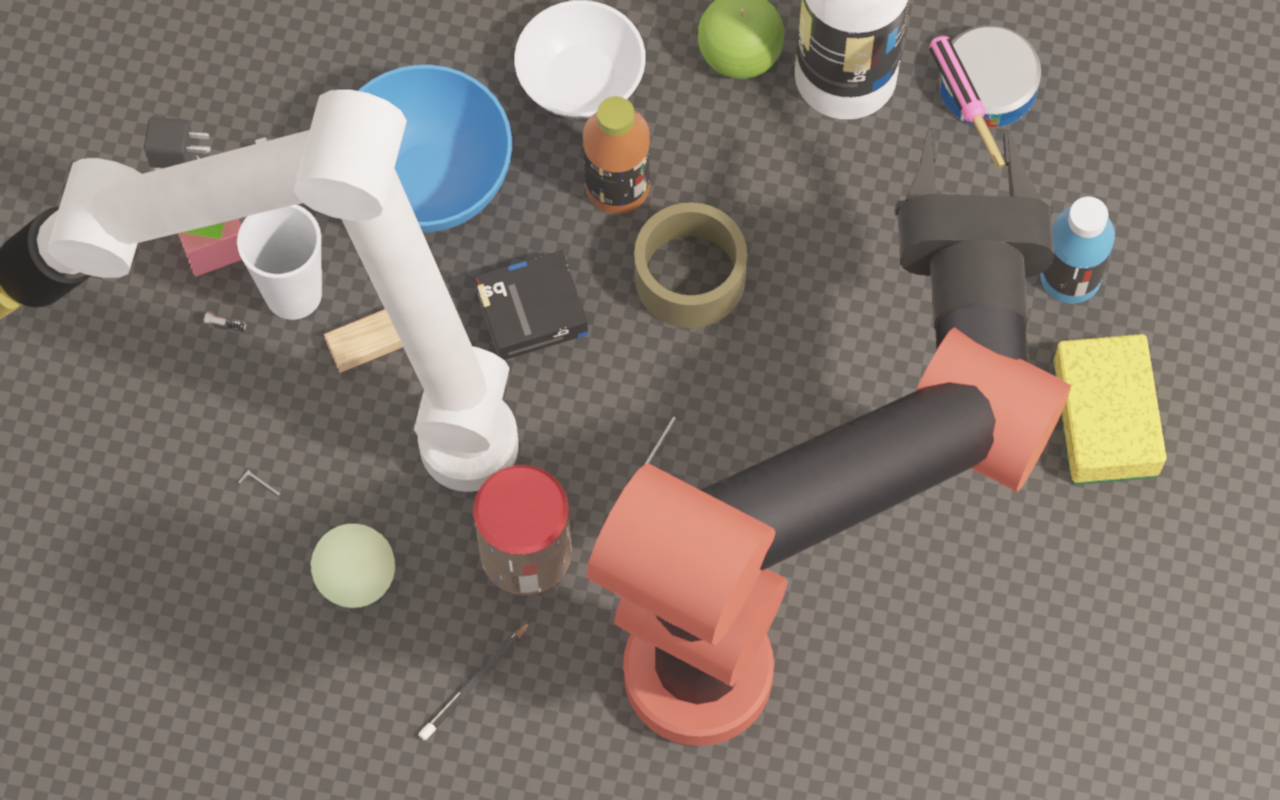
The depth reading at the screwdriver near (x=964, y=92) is 2.5 m.
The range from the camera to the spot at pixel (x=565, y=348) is 2.6 m.
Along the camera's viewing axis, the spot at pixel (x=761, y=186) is 2.7 m out.
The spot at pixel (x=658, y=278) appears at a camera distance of 2.7 m.
